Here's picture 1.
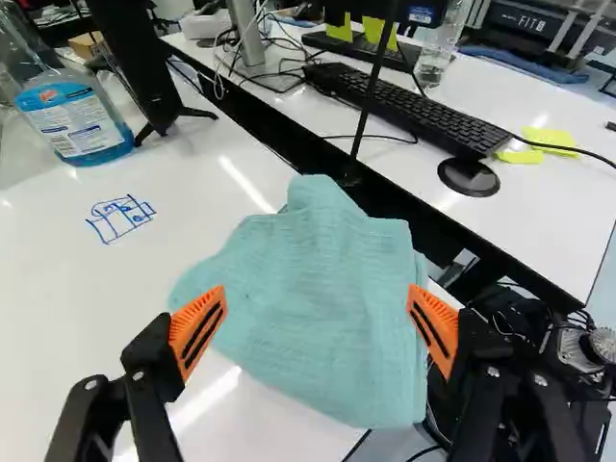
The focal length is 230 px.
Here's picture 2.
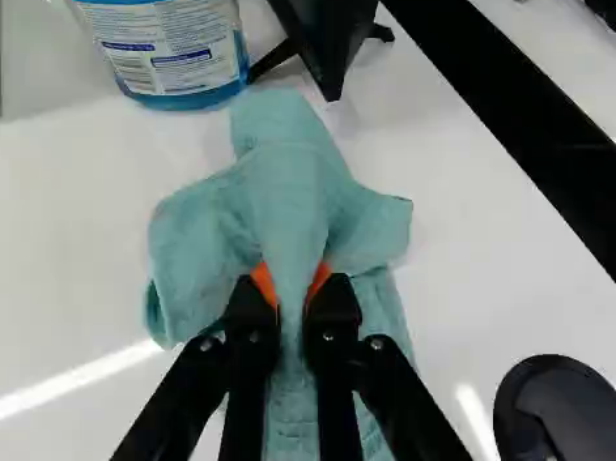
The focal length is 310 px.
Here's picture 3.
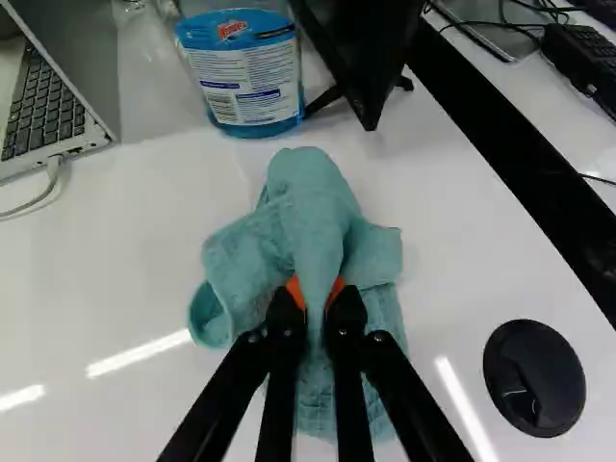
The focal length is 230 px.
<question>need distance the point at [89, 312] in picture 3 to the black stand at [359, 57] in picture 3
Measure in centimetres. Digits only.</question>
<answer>33</answer>
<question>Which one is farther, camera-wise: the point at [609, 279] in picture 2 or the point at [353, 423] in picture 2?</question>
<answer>point at [609, 279] in picture 2</answer>
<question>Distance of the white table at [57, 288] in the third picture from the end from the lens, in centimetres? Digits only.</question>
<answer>24</answer>
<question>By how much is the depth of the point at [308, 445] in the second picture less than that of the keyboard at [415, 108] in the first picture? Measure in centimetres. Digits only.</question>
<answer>26</answer>
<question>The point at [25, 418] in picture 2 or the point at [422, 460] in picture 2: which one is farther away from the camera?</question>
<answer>point at [25, 418] in picture 2</answer>
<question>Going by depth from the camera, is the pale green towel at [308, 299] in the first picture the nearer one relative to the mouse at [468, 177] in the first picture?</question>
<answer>yep</answer>
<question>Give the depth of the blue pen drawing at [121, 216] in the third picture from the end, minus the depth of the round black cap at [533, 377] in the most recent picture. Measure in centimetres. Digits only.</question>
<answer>13</answer>
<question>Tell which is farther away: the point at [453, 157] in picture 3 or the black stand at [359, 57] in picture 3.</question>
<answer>point at [453, 157] in picture 3</answer>
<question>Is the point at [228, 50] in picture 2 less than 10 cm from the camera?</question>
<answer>nope</answer>
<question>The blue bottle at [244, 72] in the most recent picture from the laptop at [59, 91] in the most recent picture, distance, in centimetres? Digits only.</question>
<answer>28</answer>
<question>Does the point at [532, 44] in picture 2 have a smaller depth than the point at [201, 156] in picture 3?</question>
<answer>nope</answer>
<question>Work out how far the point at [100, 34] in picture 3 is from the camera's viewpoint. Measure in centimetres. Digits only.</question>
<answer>29</answer>
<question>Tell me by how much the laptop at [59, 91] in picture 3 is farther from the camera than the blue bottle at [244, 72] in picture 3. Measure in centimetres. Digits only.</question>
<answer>8</answer>
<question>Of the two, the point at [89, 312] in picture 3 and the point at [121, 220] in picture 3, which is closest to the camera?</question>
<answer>point at [89, 312] in picture 3</answer>
